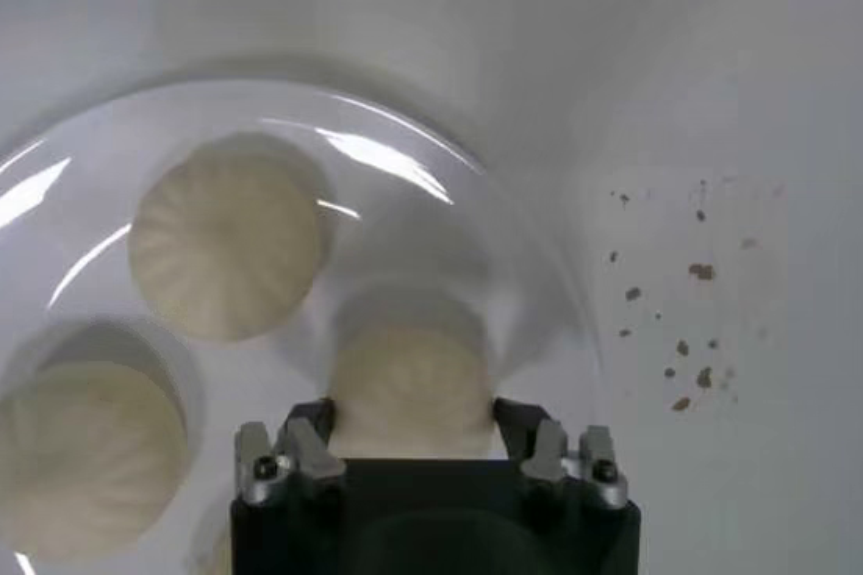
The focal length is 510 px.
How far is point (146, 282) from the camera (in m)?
0.21
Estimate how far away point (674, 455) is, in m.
0.26
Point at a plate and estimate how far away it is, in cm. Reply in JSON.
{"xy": [14, 299], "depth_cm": 21.2}
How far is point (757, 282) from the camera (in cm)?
26.8
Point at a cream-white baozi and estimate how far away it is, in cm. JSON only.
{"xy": [80, 444], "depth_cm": 19.8}
